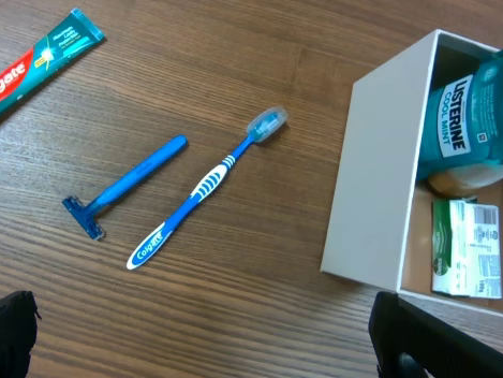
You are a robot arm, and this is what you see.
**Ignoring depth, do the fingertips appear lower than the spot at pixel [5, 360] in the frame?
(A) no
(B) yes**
A

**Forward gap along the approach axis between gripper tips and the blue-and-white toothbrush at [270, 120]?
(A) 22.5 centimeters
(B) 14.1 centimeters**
A

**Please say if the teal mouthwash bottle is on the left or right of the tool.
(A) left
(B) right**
B

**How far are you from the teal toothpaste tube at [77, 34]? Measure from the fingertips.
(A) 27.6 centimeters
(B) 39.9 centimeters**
A

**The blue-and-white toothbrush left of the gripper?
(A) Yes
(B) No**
B

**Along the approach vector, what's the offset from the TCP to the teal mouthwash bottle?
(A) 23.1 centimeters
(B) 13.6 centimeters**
B

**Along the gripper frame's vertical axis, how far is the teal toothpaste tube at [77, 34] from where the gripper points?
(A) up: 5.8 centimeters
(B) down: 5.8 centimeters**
A

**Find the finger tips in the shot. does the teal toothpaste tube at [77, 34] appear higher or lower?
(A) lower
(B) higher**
B

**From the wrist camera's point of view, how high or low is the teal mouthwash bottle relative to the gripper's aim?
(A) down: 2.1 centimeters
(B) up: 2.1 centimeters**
B

